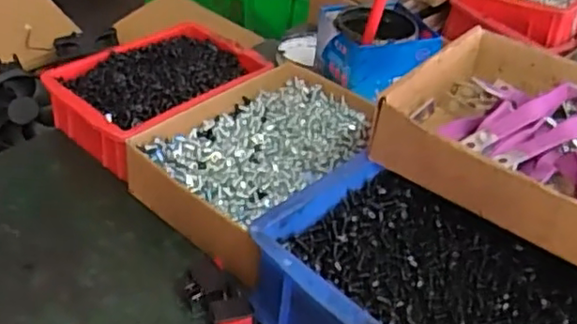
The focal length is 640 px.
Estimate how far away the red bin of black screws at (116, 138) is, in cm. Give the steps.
Endpoints: (42, 82), (272, 67)
Real size: about 22.7 cm
Size in pixels = sqrt((272 - 42)^2 + (82 - 67)^2) = 230 px
Distance = focal length * real size / size in pixels = 640 * 22.7 / 230 = 63.2 cm
